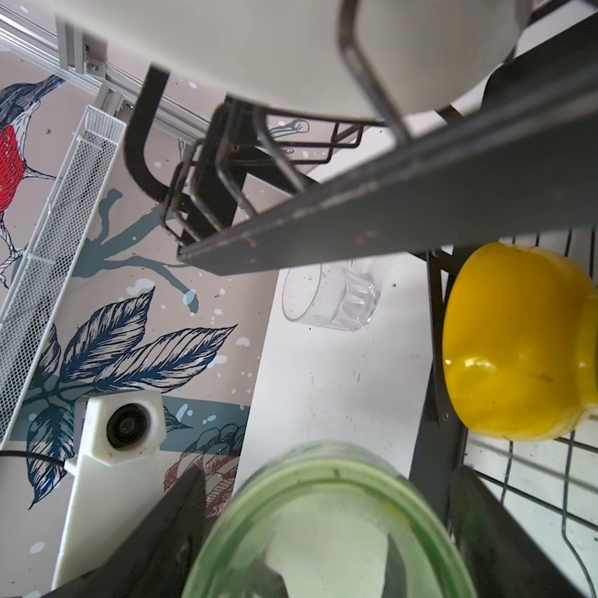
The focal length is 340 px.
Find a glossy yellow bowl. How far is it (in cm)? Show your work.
Location: (536, 337)
Opposite edges: (523, 440), (548, 251)
Size in the image = sqrt((548 - 523)^2 + (440 - 251)^2) = 191 px
True size: about 9.3 cm
Depth = focal length * true size / size in the image = 340 * 9.3 / 191 = 16.6 cm
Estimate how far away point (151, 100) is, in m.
0.133
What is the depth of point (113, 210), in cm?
59.0
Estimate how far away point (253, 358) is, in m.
0.704
